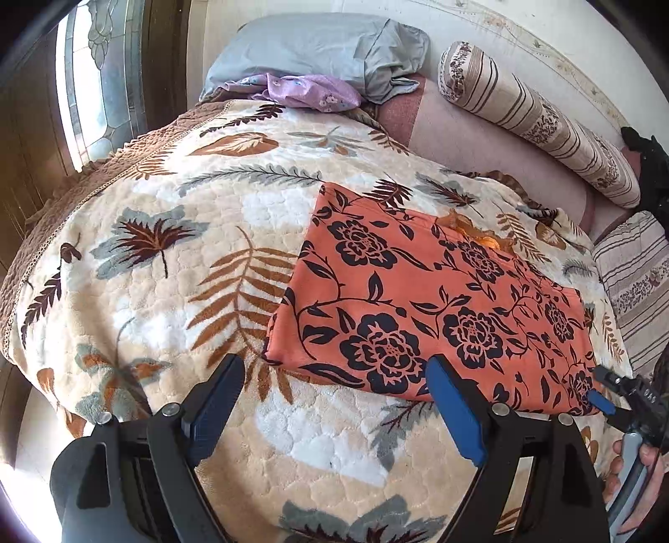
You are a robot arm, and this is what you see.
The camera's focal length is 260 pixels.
Operator: Give me the range from the camera to point 184,244. Report lengths in inches.
Robot: 9.7 inches
Operator: Give me the range from the camera to point 241,250. Report lengths in inches.
Robot: 10.1 inches
Operator: Give me the range from the camera to point 294,177. Report lengths in inches.
Robot: 14.5 inches
Operator: Give me the range from the camera to point 431,224. Report lengths in inches.
Robot: 13.0 inches
Operator: Give me the range from the camera to point 444,243. Report lengths in inches.
Robot: 12.0 inches
Operator: Give me the range from the camera to point 472,395. Report lengths in inches.
Robot: 3.0 inches
